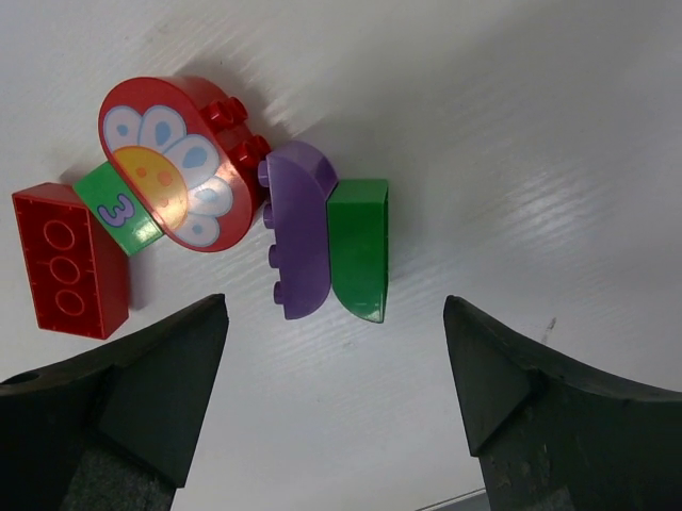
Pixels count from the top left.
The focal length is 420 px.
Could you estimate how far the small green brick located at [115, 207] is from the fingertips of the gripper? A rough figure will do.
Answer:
approximately 87 millimeters
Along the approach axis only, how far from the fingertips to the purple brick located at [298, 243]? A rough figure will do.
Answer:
approximately 17 millimeters
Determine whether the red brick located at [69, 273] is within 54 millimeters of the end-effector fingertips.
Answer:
no
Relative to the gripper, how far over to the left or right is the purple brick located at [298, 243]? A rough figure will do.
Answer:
left: 13 millimeters
